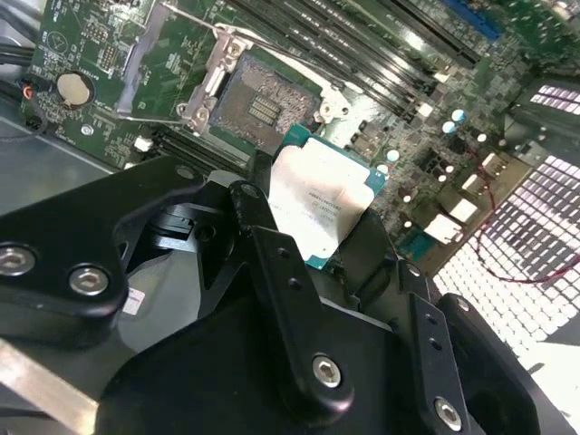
- est. distance the cpu at (319,202) to the open socket at (261,101): 12.3 cm
- required jaw opening for the open socket at (261,101): 7.7 cm
- the cpu at (319,202) observed depth: 14.4 cm
